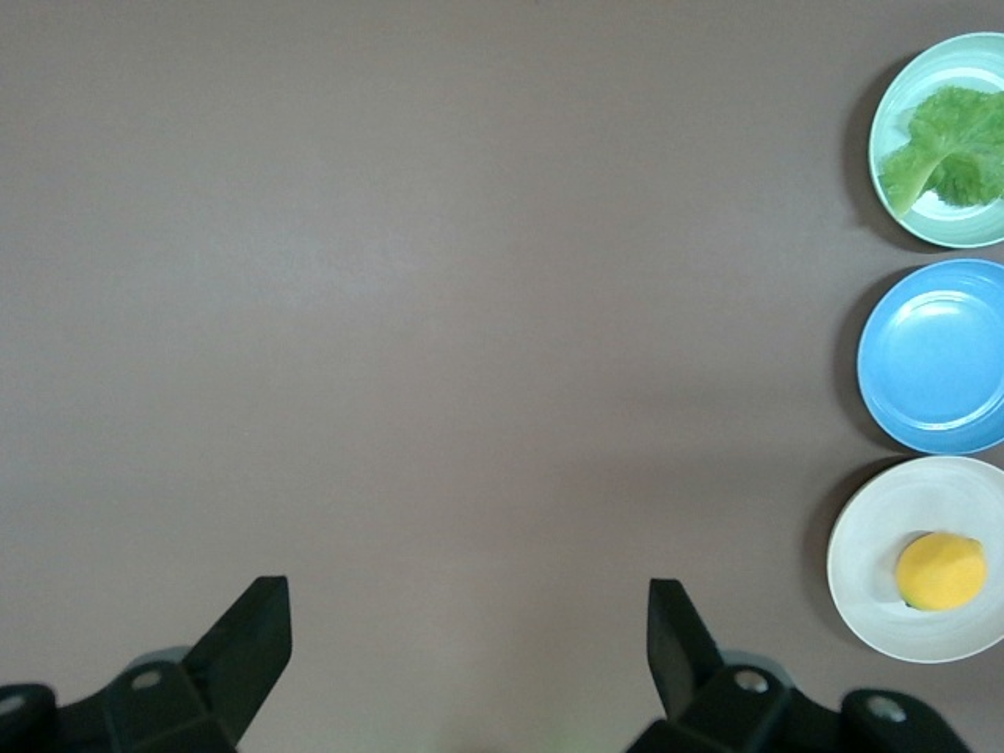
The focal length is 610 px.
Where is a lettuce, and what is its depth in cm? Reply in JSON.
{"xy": [942, 143], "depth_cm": 58.3}
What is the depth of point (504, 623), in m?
0.665
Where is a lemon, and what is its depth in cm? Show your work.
Position in the image: (942, 570)
Endpoints: (941, 532), (941, 611)
Size in pixels = 611 - 532 = 79 px
Real size ≈ 7.7 cm
Depth = focal length × real size / size in pixels = 610 × 7.7 / 79 = 59.5 cm
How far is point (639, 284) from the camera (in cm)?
62.2
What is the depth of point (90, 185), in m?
0.617
